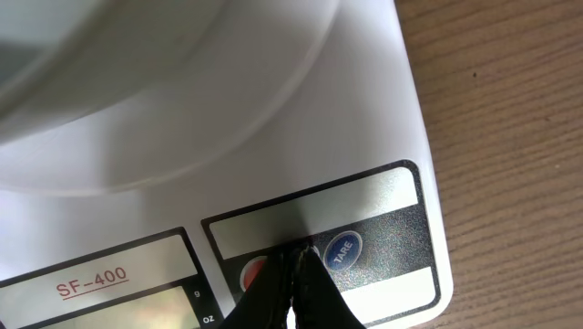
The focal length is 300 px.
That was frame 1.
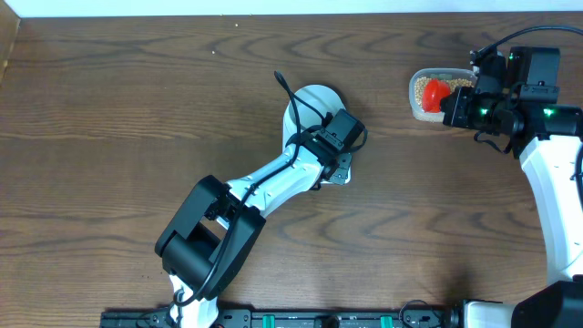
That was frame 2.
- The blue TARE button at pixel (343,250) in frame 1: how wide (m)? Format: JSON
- {"result_m": 0.011}
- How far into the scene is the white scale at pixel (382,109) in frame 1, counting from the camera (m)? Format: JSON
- {"result_m": 0.087}
